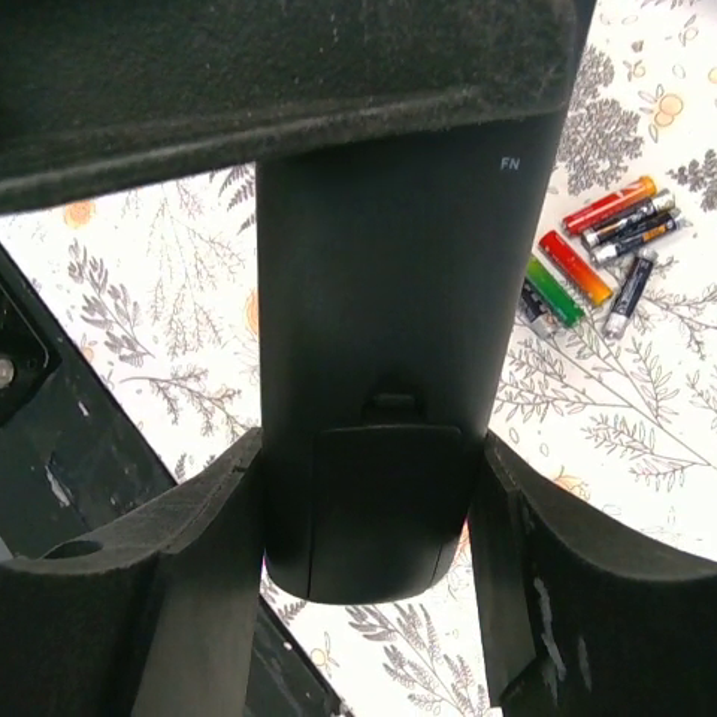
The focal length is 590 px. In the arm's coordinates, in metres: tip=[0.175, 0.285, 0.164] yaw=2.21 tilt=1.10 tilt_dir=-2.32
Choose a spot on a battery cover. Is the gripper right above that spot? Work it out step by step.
Battery cover: pixel (384, 501)
Going straight down, the gripper lands at: (371, 440)
Gap right in the picture ≈ 0.013 m
Gap up in the picture ≈ -0.015 m
Picture right, in the arm's axes = (cos(yaw), sin(yaw)) = (cos(2.21), sin(2.21)) = (-0.597, 0.803)
Picture up, in the arm's axes = (-sin(yaw), cos(yaw)) = (-0.803, -0.597)
Move = gap right · picture right + gap up · picture up = 0.013 · (-0.597, 0.803) + (-0.015) · (-0.803, -0.597) = (0.004, 0.019) m
Goal = tip + move = (0.175, 0.285) + (0.004, 0.019) = (0.179, 0.304) m
Length of the move = √(0.004² + 0.019²) = 0.019 m
Lined up (within 0.02 m)? 0.019 < 0.02, so yes
